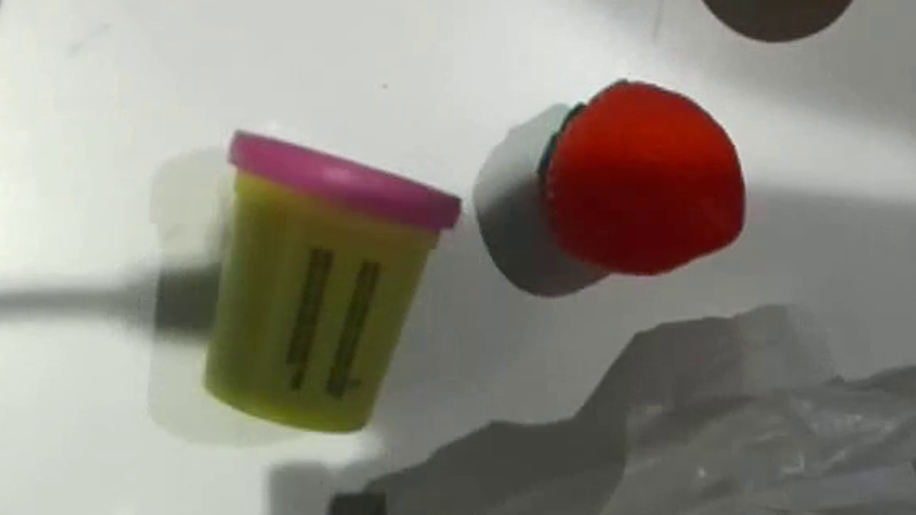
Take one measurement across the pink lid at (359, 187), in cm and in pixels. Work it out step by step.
Real span ≈ 4.9 cm
Endpoints: (229, 149), (459, 217)
Apparent span = √((459 - 229)² + (217 - 149)²) = 240 px
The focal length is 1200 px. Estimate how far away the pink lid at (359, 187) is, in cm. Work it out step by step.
Depth = focal length × real span / apparent span = 1200 × 4.9 / 240 = 24.5 cm
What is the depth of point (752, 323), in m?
0.316
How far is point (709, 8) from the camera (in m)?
0.307
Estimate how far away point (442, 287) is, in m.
0.296
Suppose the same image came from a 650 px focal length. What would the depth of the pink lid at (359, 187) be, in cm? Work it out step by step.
Depth = focal length × real span / apparent span = 650 × 4.9 / 240 = 13.3 cm
